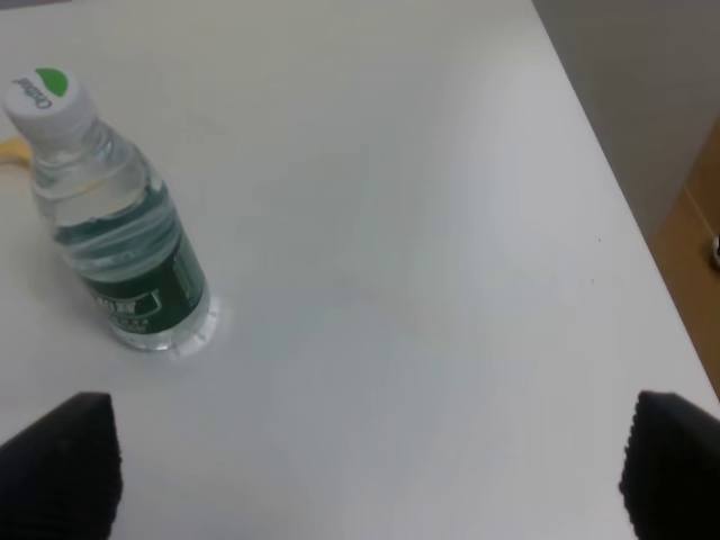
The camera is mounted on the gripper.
Give the along-axis distance from the fingertip plane to the bottle. Answer in cm. 20.1 cm
Where does the bottle sit, left or right, with respect to the gripper? left
